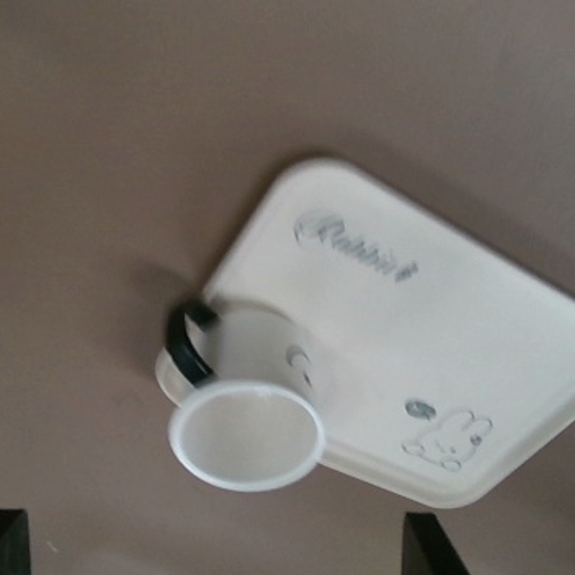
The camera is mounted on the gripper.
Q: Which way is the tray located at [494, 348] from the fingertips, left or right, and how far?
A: 0.187 m to the right.
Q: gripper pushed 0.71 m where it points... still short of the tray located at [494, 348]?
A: No.
